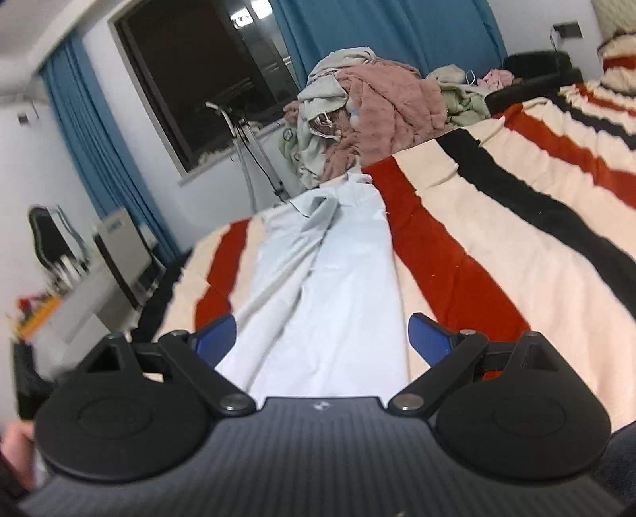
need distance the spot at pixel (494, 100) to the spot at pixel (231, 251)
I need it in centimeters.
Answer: 117.1 cm
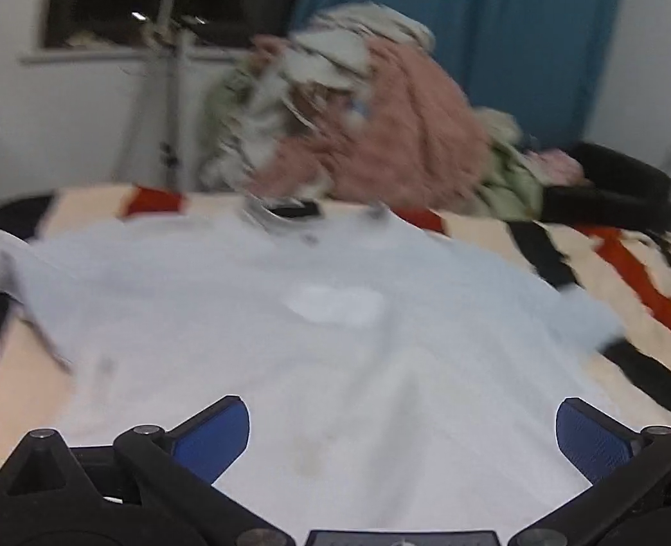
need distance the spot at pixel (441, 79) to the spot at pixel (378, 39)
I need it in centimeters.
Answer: 22.0 cm
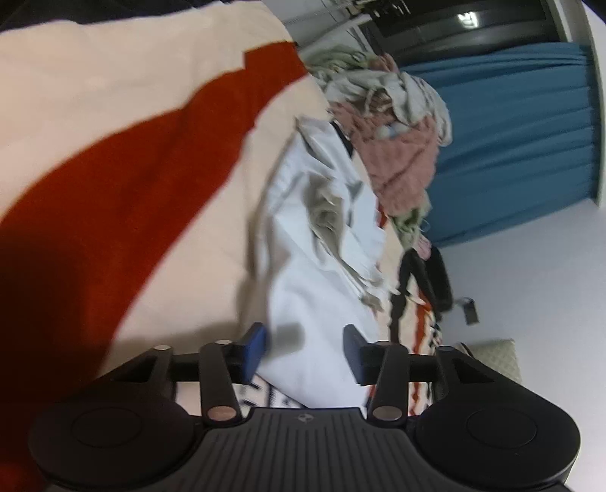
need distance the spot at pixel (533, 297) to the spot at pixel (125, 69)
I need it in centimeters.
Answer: 213.9 cm
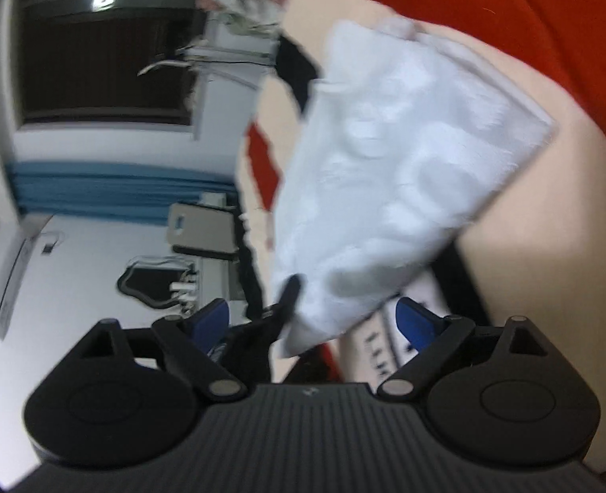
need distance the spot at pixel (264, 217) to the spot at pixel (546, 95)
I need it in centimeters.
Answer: 46.9 cm
